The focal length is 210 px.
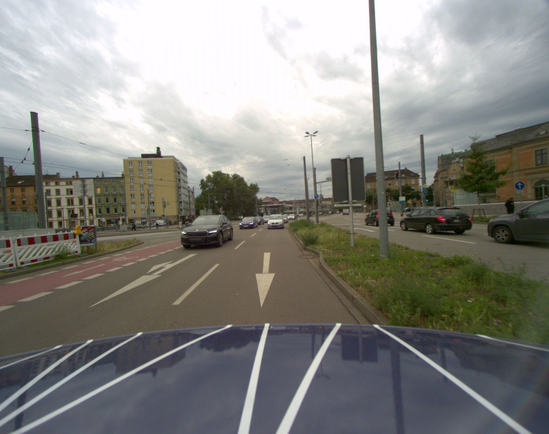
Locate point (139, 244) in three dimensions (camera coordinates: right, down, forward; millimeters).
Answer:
(-8536, 1733, 13035)

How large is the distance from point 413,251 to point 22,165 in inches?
838

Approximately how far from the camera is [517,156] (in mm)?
36962

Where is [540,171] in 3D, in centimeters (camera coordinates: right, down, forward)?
(4169, -718, 3481)

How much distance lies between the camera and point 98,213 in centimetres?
6681

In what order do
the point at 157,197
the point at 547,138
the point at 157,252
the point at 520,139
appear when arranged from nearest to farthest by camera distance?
the point at 157,252, the point at 547,138, the point at 520,139, the point at 157,197

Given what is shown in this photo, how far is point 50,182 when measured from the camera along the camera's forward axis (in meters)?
64.1

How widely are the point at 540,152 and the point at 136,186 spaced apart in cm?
9392

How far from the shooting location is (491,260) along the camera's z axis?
20.4 feet

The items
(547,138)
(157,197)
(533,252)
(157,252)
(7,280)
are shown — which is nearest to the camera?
(7,280)

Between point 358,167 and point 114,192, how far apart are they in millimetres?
82161

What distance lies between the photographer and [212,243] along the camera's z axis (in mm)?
9776

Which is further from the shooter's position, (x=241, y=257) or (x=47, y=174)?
(x=47, y=174)

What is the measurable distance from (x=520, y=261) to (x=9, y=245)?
1521cm

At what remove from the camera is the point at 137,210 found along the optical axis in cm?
6877

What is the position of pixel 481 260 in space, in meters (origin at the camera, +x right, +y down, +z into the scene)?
(5.91, 1.24, 6.26)

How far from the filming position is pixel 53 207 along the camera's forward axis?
2529 inches

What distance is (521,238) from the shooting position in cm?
727

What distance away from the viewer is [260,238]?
47.9 feet

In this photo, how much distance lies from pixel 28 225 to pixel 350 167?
48472 millimetres

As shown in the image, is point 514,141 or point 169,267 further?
point 514,141

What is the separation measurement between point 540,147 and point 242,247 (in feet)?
167

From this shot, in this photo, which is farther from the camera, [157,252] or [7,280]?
[157,252]
